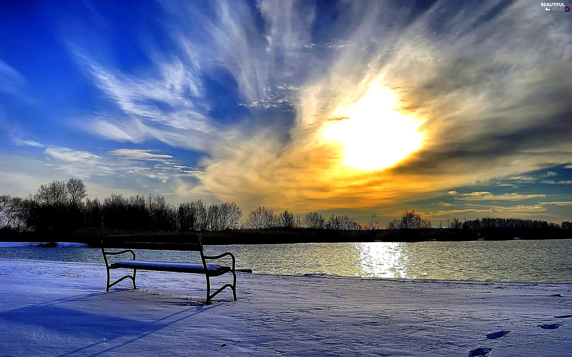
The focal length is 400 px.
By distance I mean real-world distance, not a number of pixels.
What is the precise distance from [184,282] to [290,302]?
3.79 meters

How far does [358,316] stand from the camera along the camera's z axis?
16.3ft

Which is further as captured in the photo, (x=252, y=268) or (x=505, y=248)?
(x=505, y=248)

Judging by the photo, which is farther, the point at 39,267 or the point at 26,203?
the point at 26,203

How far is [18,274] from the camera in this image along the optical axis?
9.75 metres

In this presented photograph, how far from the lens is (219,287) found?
8.53 m

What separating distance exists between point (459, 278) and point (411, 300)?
10.1 m

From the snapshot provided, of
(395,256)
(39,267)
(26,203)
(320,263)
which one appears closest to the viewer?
(39,267)

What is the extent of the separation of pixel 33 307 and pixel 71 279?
13.4 feet

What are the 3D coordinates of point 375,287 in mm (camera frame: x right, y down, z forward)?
(2005, 2437, 8844)

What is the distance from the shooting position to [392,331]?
4.12 m

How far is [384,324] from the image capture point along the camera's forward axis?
14.6 feet

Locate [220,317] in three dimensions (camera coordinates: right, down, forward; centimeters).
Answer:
(-80, 170, 484)

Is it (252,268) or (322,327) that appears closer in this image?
(322,327)

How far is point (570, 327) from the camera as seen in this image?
14.1 ft

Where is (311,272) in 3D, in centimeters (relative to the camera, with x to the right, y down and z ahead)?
(110, 403, 1698)

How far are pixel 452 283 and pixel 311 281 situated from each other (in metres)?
3.41

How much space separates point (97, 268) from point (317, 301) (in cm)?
874

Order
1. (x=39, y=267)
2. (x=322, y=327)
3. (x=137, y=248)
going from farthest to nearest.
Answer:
1. (x=39, y=267)
2. (x=137, y=248)
3. (x=322, y=327)

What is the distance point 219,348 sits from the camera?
3.49 m

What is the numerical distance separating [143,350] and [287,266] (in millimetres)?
16254

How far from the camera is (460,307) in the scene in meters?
5.94

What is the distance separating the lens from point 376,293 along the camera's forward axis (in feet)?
26.0
